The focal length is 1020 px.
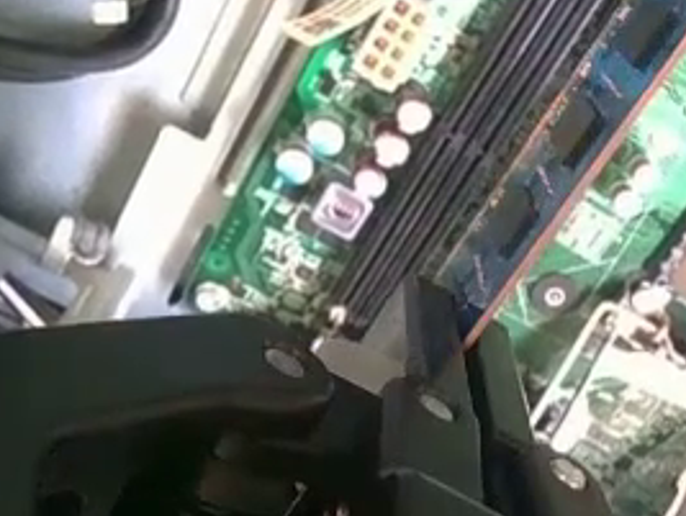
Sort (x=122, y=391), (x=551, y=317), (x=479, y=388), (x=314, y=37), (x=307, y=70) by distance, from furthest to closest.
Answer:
(x=551, y=317), (x=307, y=70), (x=314, y=37), (x=479, y=388), (x=122, y=391)

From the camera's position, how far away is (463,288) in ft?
0.519

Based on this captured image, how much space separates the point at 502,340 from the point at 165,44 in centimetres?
12.9

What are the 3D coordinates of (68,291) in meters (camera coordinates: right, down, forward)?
(-0.068, 0.009, 0.257)

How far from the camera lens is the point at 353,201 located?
0.773ft

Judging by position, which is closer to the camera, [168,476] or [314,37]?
[168,476]

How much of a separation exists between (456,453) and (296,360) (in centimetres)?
2.1

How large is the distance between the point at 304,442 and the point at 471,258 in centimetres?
6.4

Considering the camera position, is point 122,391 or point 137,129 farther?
point 137,129

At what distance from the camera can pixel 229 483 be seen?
0.347ft

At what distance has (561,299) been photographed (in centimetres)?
25.0

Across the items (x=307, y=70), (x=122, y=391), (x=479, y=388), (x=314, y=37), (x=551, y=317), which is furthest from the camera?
(x=551, y=317)

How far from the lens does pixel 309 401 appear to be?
0.356 ft

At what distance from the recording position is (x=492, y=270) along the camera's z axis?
0.157 m

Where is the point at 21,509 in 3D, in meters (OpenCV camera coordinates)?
(-0.023, 0.018, 0.073)

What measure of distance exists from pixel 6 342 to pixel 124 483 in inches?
0.67

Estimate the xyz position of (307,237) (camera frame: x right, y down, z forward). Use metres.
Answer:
(-0.008, -0.005, 0.247)

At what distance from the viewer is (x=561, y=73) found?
8.79 inches

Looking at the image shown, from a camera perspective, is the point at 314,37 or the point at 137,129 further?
the point at 137,129

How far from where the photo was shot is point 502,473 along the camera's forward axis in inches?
4.73

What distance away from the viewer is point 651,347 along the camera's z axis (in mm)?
250

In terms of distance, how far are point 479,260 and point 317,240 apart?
90 mm

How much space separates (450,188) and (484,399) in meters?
0.106
